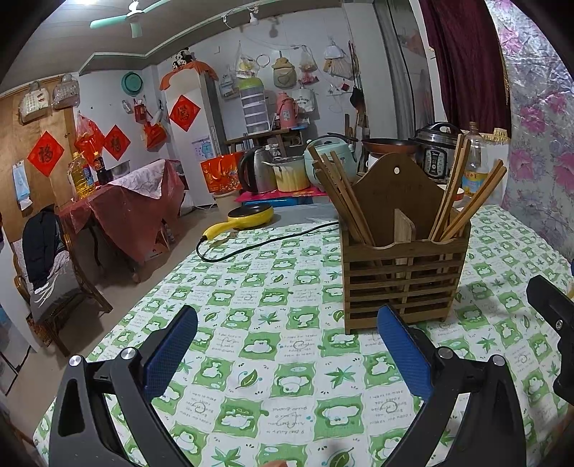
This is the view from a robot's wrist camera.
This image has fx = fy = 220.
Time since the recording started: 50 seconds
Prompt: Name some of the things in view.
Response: Yellow pan, slatted holder, tablecloth, ceiling fan, chair, dark red curtain

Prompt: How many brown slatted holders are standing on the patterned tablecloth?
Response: There is one brown slatted holder.

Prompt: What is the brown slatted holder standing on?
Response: A green-and-white patterned tablecloth

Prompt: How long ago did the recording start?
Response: The recording started 50 seconds ago.

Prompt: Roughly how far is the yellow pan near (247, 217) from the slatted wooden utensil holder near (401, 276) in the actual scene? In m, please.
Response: It comes to 0.514m.

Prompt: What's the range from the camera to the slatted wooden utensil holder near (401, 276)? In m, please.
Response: 0.210m, roughly.

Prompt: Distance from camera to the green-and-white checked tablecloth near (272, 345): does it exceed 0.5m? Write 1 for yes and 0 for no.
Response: 0

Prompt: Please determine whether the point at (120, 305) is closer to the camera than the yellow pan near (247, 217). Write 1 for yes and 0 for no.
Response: 0

